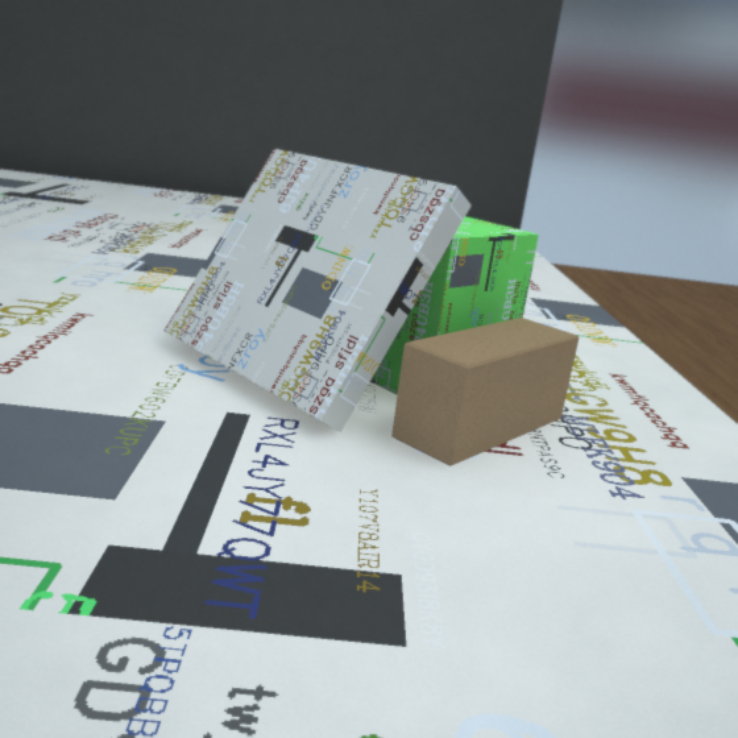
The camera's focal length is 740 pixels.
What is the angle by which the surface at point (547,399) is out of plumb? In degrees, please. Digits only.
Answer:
0
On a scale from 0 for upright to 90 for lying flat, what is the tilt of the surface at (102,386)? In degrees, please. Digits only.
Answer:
90
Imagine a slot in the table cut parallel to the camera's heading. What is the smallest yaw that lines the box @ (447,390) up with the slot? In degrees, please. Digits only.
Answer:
41
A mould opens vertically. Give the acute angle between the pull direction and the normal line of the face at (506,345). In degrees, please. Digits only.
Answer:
0
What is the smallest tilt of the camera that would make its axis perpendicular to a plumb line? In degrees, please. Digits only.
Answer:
19
